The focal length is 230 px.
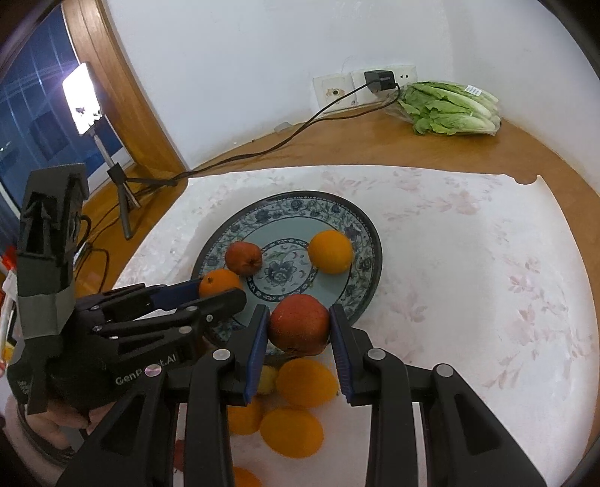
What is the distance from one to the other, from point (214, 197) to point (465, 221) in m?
0.332

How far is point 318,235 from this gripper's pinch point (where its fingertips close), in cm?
7.2

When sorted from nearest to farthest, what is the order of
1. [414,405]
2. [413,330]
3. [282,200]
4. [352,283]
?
1. [414,405]
2. [413,330]
3. [352,283]
4. [282,200]

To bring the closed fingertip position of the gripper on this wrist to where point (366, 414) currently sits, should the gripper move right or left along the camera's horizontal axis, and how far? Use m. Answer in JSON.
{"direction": "right", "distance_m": 0.042}

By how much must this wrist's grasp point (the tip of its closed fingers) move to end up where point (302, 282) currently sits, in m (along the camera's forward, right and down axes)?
(0.063, 0.001, -0.011)

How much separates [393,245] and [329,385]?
0.130m

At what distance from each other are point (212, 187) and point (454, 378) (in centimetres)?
38.9

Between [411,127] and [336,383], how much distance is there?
410mm

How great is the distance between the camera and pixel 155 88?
1.020 ft

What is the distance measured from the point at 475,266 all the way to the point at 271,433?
0.643ft

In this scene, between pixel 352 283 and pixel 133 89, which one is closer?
pixel 352 283

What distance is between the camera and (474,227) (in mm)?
175

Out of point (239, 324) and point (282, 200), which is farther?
point (282, 200)

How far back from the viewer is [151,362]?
0.080 metres

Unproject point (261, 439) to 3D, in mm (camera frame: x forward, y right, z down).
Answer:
(121, -27, 132)

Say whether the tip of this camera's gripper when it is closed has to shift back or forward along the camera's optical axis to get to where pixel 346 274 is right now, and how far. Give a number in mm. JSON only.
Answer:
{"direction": "forward", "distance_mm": 53}

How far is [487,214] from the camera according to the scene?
0.176 metres

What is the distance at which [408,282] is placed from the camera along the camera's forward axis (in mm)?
168

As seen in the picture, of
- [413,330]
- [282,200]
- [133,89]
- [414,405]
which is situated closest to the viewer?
[414,405]

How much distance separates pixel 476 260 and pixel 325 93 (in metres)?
0.443

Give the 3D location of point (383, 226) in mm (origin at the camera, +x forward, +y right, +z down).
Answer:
(209, 80, -24)

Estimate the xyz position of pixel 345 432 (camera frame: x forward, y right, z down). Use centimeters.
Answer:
(11.4, 3.0, 11.7)

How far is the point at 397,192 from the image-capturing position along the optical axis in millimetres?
231

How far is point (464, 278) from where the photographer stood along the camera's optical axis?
0.497 ft

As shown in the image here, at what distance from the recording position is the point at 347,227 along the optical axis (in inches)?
8.22

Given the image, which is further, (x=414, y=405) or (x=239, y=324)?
(x=239, y=324)

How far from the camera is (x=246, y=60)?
1.091 ft
